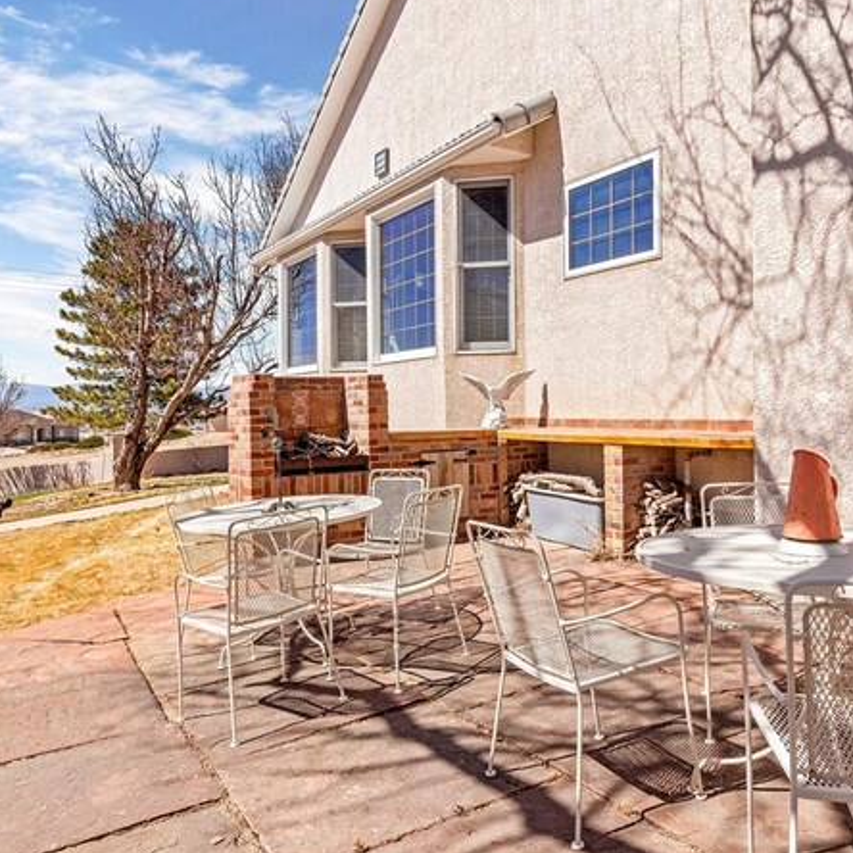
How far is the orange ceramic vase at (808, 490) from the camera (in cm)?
277.9
